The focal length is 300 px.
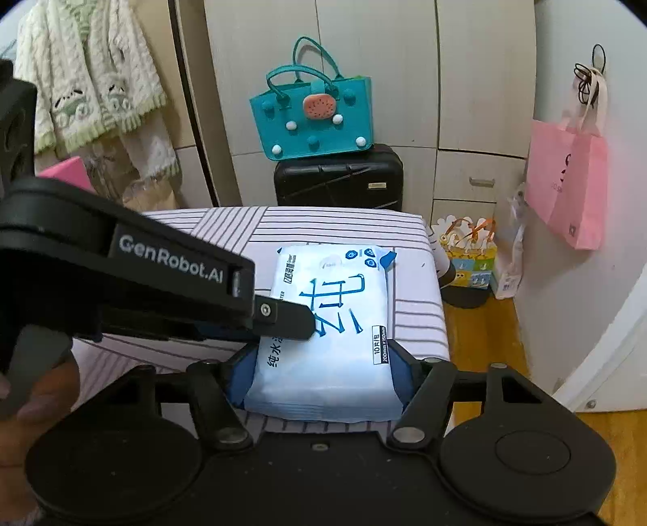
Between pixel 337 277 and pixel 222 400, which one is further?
pixel 337 277

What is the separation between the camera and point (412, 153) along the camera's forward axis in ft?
2.79

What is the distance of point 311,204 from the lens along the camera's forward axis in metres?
0.76

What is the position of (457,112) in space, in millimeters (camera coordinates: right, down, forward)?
(416, -501, 736)

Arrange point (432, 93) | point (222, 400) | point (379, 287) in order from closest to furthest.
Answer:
point (222, 400) < point (379, 287) < point (432, 93)

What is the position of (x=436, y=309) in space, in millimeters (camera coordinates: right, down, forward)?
(67, 17, 162)

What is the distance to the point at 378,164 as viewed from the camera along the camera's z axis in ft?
2.29

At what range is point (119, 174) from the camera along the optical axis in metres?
1.07

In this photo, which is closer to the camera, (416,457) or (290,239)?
(416,457)

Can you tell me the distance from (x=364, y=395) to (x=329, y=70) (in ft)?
2.87

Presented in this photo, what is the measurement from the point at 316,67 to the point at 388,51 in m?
0.21

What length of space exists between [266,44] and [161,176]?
640 millimetres

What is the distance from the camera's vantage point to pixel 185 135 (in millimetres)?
995

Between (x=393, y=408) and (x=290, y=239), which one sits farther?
(x=290, y=239)

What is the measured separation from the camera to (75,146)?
0.60m

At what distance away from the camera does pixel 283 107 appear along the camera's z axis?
651 mm

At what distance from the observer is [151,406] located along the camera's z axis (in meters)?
0.07

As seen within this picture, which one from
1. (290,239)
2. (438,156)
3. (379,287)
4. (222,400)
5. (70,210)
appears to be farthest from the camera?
(438,156)

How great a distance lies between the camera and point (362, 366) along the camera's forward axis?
5.18 inches

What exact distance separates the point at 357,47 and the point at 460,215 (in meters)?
0.66

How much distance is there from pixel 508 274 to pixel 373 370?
0.98 metres

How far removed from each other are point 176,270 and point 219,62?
3.155 ft

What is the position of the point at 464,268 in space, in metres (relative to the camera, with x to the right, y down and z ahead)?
(0.496, -0.035, 0.941)
